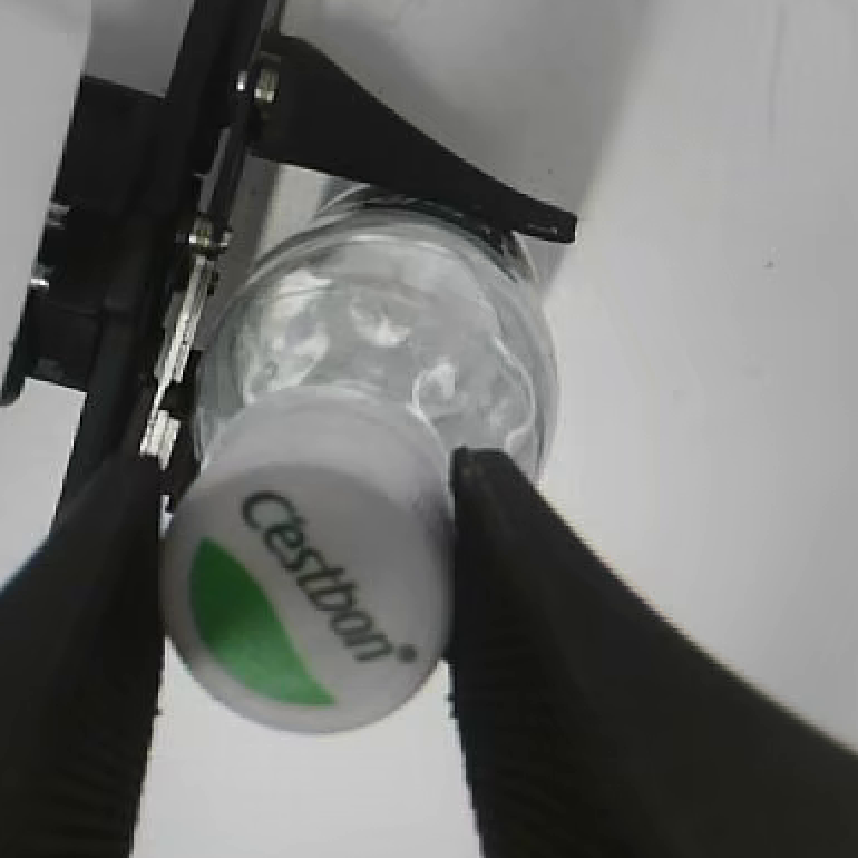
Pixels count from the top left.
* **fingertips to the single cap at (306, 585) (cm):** 0.7
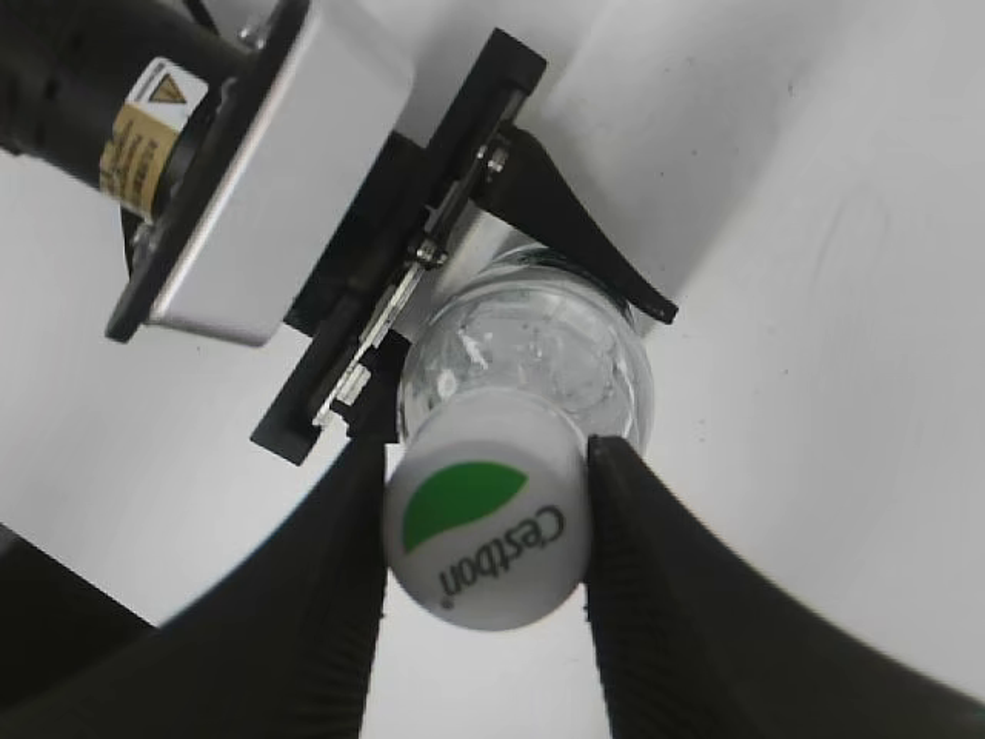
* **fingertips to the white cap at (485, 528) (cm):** 1.6
